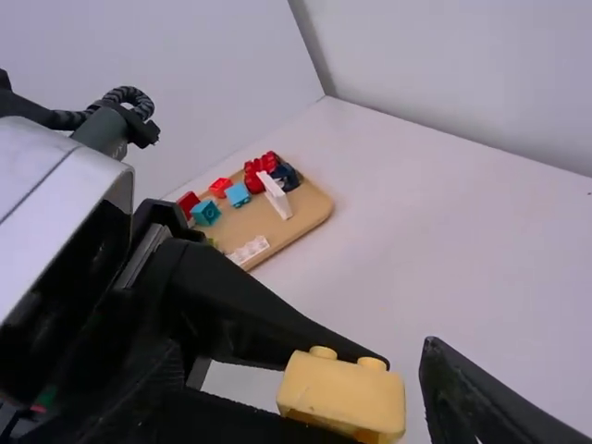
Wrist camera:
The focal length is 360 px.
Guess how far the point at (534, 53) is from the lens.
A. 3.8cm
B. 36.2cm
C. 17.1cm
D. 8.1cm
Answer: B
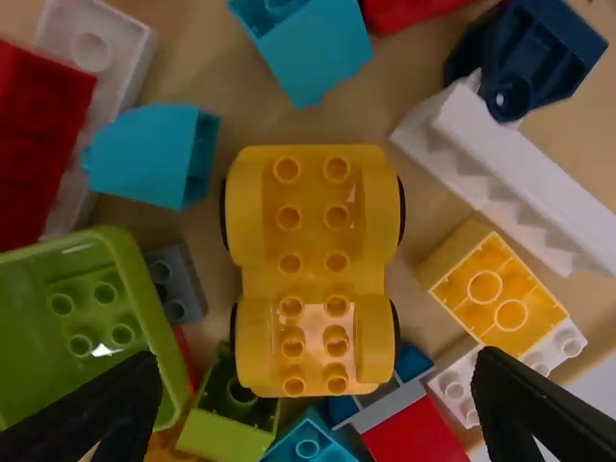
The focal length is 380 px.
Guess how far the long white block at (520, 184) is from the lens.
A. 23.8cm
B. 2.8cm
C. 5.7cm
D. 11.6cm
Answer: D
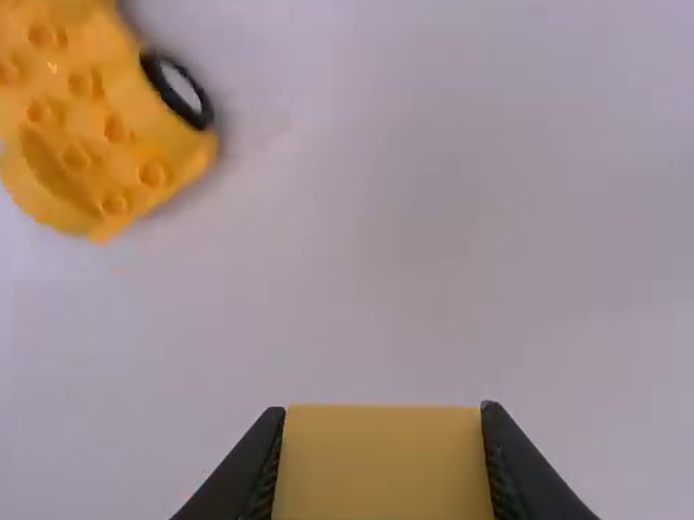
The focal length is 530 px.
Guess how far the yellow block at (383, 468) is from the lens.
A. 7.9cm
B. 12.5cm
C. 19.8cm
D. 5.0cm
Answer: A
